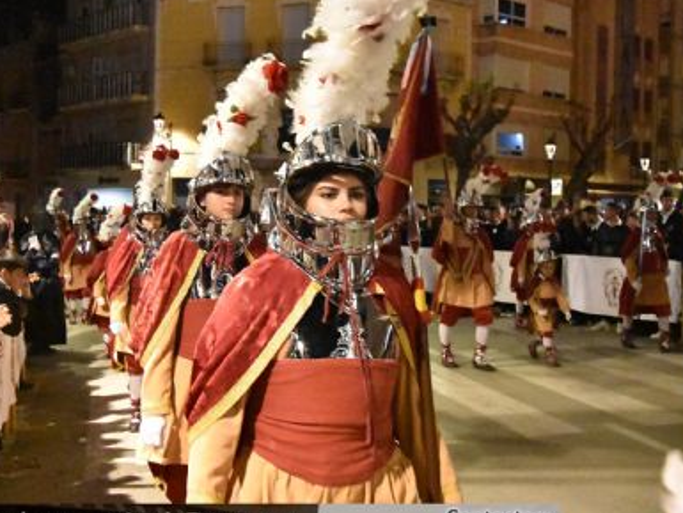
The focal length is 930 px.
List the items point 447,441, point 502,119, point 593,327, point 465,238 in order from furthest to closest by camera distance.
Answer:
point 502,119 > point 593,327 > point 465,238 > point 447,441

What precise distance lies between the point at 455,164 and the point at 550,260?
29235mm

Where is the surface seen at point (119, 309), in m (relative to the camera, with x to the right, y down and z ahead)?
(-2.35, 0.56, 9.91)

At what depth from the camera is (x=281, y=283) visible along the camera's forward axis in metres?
3.31

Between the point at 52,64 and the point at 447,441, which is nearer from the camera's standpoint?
the point at 447,441

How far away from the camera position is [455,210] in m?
13.6

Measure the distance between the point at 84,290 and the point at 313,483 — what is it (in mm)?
15769

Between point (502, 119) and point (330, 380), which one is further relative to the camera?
point (502, 119)

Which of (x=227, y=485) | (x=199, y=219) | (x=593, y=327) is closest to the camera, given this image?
(x=227, y=485)

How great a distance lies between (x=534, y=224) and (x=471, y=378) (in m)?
3.32

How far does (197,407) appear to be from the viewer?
125 inches

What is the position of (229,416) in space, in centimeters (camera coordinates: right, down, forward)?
(-37, 53, 312)

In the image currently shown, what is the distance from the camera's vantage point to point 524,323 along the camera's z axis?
1661cm

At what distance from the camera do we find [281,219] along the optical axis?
11.4 ft

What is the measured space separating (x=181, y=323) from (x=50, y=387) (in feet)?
23.1

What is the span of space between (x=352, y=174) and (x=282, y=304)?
0.59 m

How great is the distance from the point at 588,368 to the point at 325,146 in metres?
10.1

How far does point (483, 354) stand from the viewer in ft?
42.3

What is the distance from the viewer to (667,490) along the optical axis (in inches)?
52.8

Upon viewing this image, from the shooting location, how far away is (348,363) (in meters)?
3.18

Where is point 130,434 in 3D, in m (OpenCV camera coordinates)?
(-2.08, 1.74, 9.25)

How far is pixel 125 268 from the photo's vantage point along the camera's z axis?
10.1 m

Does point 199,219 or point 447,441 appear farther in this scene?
point 447,441
